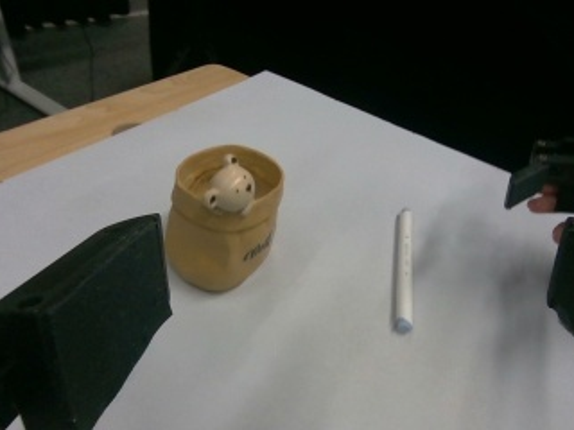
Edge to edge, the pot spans 7.2 cm.
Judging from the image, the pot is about 10.9 cm long.
